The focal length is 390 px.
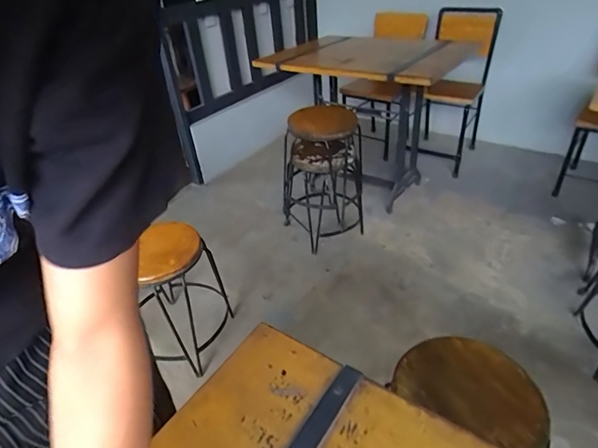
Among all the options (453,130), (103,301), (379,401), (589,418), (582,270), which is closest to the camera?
(103,301)

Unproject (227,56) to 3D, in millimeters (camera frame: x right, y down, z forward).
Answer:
(-387, -902, 2119)

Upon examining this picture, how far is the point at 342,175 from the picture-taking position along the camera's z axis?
5.826ft

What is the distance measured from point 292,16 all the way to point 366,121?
29.18 inches

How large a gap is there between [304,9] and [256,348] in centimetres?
223.9

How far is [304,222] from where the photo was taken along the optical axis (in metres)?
1.779

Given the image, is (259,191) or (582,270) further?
(259,191)

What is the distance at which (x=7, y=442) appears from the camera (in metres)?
0.425

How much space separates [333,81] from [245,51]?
0.626 metres

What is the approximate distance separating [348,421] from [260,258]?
140.6 cm

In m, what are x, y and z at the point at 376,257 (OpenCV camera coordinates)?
(0.338, 0.147, 1.716)

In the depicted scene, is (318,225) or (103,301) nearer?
(103,301)

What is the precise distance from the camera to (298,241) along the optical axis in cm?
183.0

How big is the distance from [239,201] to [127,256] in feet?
5.906

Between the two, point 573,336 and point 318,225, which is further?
point 318,225

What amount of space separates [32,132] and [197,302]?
4.675ft

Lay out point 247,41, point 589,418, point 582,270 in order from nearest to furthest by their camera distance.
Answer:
point 589,418 → point 582,270 → point 247,41

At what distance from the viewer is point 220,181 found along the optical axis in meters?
2.127

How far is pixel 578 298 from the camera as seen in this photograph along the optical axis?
4.385 feet

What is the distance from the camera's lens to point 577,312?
4.394ft

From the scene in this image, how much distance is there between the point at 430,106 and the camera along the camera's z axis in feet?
6.744

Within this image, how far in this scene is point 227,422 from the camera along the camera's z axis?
49.4cm

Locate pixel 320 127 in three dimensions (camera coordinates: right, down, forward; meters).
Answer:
(0.083, -0.370, 1.509)
